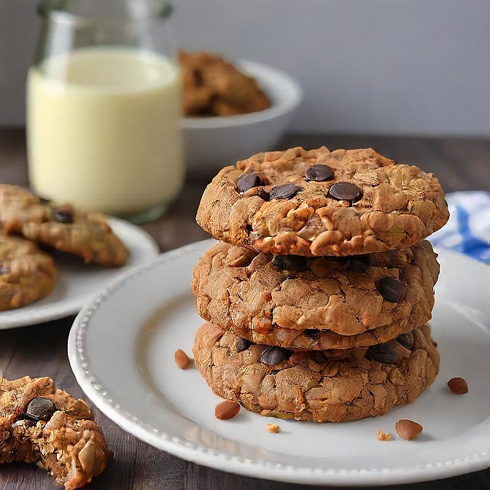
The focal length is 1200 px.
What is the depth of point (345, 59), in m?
0.777
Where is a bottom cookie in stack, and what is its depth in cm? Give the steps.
Location: (317, 375)
Edge pixels: (199, 371), (433, 378)
Size in the image = √((433 - 199)² + (378 - 371)²) = 234 px
Actual size ≈ 7.8 cm
Distance from the camera = focal length · actual size / size in the image = 1200 · 7.8 / 234 = 40.0 cm
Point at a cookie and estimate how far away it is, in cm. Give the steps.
Location: (321, 203)
Edge pixels: (201, 203), (446, 205)
Size in the image = √((446 - 201)² + (205 - 203)²) = 245 px
Actual size ≈ 7.8 cm
Distance from the camera = focal length · actual size / size in the image = 1200 · 7.8 / 245 = 38.2 cm
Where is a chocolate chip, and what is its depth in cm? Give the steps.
Location: (345, 192)
Edge pixels: (329, 189), (362, 194)
Size in the image = √((362 - 329)² + (194 - 189)²) = 33 px
Actual size ≈ 1.0 cm
Distance from the camera = focal length · actual size / size in the image = 1200 · 1.0 / 33 = 36.4 cm
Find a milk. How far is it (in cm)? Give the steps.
Location: (106, 130)
Edge pixels: (81, 49), (130, 213)
Size in the image = √((130 - 81)² + (213 - 49)²) = 171 px
Actual size ≈ 8.3 cm
Distance from the camera = focal length · actual size / size in the image = 1200 · 8.3 / 171 = 58.2 cm
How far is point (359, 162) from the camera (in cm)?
40.9
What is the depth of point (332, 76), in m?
0.783
